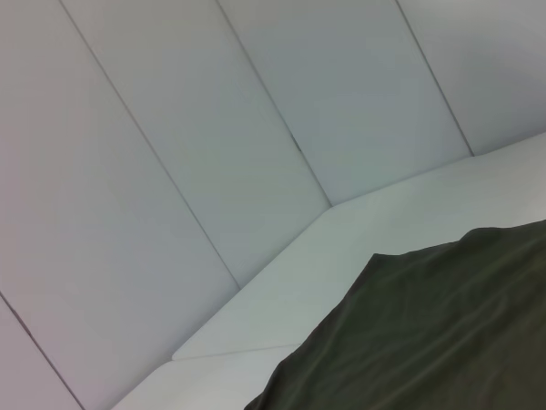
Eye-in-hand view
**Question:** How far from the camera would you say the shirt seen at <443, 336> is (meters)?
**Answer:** 0.549

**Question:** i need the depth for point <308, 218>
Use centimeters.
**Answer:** 139.2

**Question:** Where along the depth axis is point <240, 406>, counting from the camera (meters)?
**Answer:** 0.673

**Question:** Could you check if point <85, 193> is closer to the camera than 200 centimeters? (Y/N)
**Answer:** Y

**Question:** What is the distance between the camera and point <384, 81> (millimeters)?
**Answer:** 1174

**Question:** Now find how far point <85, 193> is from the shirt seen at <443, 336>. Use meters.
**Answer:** 0.724

